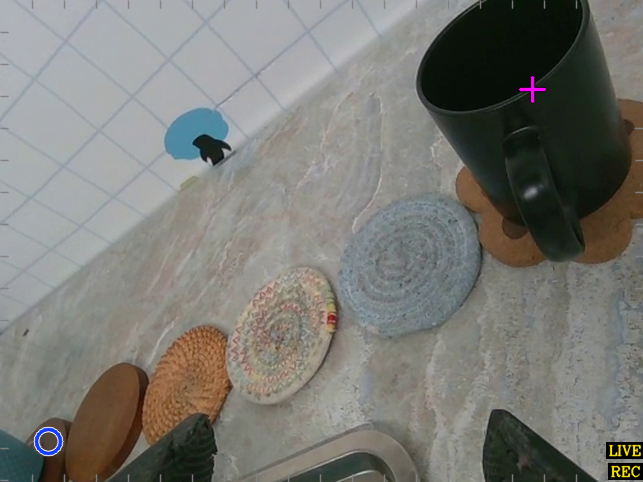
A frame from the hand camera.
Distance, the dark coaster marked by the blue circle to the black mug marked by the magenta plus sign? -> roughly 531 mm
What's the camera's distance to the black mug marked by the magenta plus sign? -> roughly 192 mm
